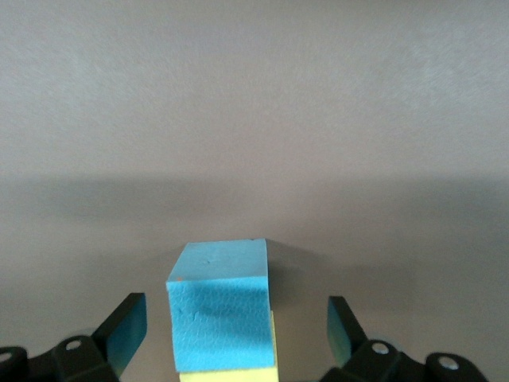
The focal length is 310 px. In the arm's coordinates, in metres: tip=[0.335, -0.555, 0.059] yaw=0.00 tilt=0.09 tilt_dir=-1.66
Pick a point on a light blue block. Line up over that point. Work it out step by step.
Light blue block: pixel (222, 310)
Spot straight below the gripper: (238, 301)
Error right in the image ≈ -0.010 m
Error up in the image ≈ -0.006 m
Image right, in the arm's axes = (cos(yaw), sin(yaw)) = (cos(0.00), sin(0.00)) = (1.000, 0.000)
Image up, in the arm's axes = (-sin(yaw), cos(yaw)) = (0.000, 1.000)
Move = error right × image right + error up × image up = -0.010 × (1.000, 0.000) + (-0.006) × (0.000, 1.000) = (-0.010, -0.006) m
Target = tip + move = (0.335, -0.555) + (-0.010, -0.006) = (0.325, -0.561) m
Length of the move = √((-0.010)² + (-0.006)²) = 0.012 m
Lined up already (within 0.02 m)? 0.012 < 0.02, so yes
